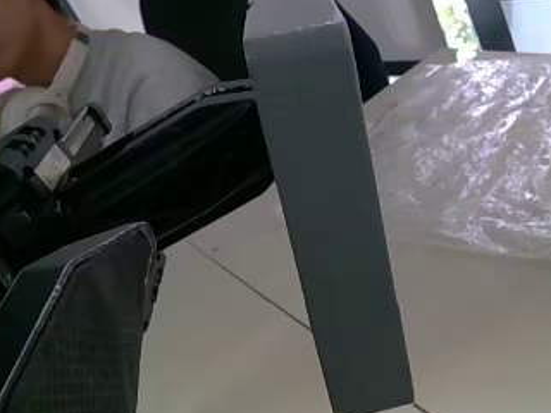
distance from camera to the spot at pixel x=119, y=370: 9 cm.
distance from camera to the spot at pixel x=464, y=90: 69 cm.
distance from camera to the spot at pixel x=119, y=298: 9 cm.
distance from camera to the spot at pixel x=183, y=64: 92 cm.
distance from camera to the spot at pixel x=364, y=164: 10 cm.
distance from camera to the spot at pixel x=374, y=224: 11 cm.
